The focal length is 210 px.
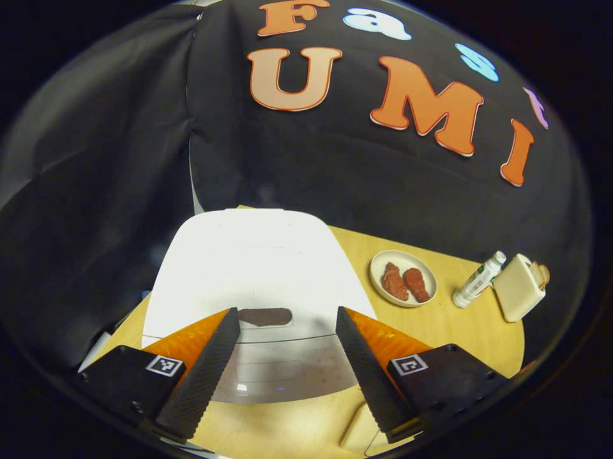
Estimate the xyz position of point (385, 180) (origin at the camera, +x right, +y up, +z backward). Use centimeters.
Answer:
(27.0, 18.4, -63.2)

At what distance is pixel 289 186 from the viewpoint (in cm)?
75.8

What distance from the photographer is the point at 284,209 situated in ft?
2.722

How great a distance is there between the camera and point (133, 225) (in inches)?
21.35

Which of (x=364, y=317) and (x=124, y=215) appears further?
(x=124, y=215)

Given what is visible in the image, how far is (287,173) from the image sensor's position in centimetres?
72.6

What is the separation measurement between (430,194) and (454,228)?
19.8 centimetres

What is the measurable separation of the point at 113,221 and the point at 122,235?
73mm

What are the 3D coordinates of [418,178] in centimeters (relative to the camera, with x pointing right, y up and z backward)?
(37.8, 19.0, -58.9)

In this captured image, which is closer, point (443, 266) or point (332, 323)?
point (332, 323)

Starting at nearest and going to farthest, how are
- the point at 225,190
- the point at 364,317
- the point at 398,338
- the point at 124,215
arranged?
the point at 398,338 → the point at 364,317 → the point at 124,215 → the point at 225,190

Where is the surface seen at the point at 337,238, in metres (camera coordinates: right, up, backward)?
(0.099, -0.031, -0.643)

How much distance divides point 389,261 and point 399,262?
35 millimetres

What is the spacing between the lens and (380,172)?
621 mm

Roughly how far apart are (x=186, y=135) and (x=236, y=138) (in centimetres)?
23.4

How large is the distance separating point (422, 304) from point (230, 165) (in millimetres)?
867

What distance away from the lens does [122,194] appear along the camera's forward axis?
46.3cm

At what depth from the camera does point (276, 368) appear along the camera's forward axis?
0.143 meters

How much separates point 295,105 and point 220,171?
17.67 inches

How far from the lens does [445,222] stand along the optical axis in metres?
0.638

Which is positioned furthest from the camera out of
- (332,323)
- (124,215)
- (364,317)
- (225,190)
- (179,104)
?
(225,190)

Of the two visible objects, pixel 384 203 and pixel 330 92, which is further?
pixel 384 203

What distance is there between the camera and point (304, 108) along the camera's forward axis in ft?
1.834
